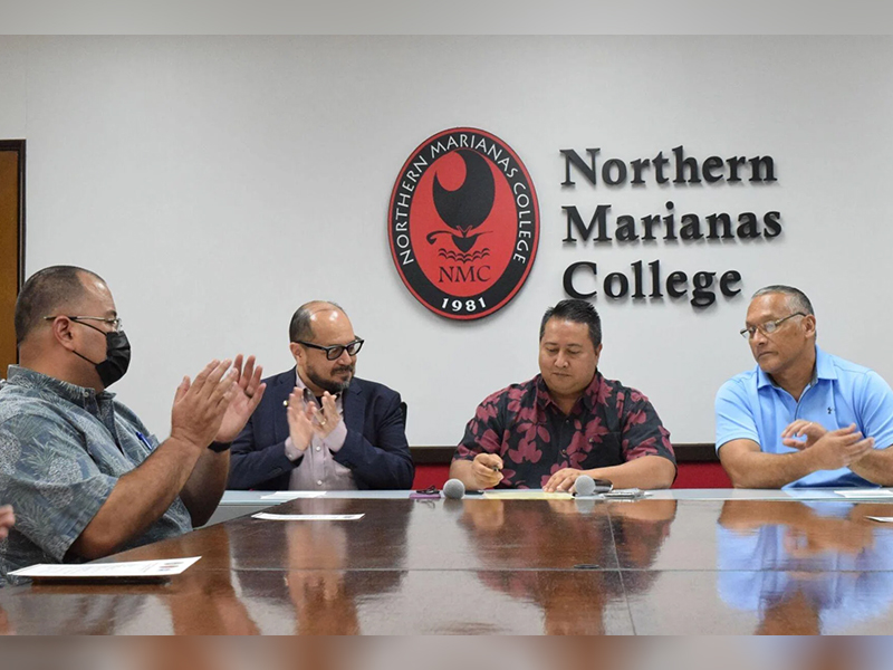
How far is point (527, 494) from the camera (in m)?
2.854
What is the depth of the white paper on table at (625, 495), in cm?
277.1
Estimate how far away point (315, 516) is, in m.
2.283
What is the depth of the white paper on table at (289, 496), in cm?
302.8
